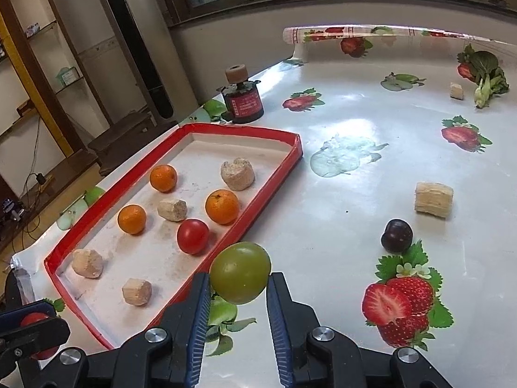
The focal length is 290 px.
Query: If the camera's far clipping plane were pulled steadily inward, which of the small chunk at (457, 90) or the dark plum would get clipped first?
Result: the small chunk
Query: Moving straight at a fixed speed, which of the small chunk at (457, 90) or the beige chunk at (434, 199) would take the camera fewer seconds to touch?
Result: the beige chunk
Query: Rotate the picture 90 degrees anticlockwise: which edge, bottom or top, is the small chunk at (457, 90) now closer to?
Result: top
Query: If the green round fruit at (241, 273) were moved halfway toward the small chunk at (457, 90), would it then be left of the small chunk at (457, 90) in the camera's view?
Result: yes
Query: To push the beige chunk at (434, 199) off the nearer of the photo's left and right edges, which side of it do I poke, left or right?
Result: left
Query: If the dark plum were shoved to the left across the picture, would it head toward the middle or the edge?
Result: the middle
